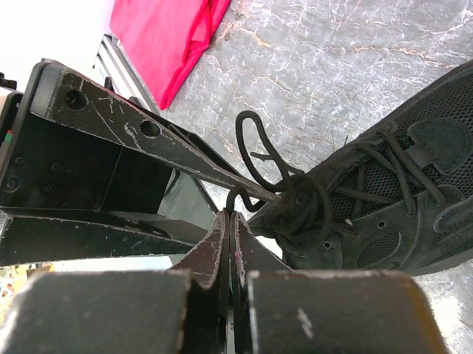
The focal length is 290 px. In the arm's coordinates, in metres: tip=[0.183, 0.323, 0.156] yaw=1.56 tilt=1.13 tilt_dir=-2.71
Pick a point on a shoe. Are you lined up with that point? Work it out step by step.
Shoe: at (386, 204)
Going straight down, the gripper lands at: (273, 215)
Offset right in the image: about 0.059 m
Offset up in the image: about 0.007 m
Image right, in the arm's axes = (cos(yaw), sin(yaw)) = (cos(1.56), sin(1.56)) = (0.011, 1.000)
Image up, in the arm's axes = (-sin(yaw), cos(yaw)) = (-1.000, 0.011)
Move = offset right * image right + offset up * image up = 0.059 * (0.011, 1.000) + 0.007 * (-1.000, 0.011) = (-0.006, 0.059) m
Target = tip + move = (0.183, 0.323) + (-0.006, 0.059) = (0.177, 0.382) m
Length of the move = sqrt((-0.006)^2 + 0.059^2) = 0.059 m
Lined up (within 0.02 m)? 0.059 >= 0.02, so no
